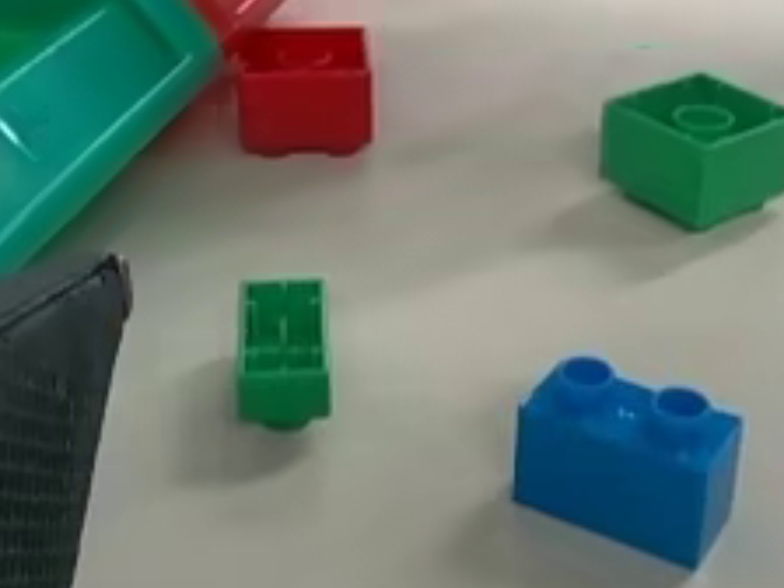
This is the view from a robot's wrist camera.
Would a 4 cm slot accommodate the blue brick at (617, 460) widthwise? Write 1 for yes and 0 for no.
1
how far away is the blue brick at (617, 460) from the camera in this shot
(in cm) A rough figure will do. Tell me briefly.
22 cm or so.
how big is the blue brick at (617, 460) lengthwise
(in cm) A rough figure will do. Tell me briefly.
Approximately 4 cm.
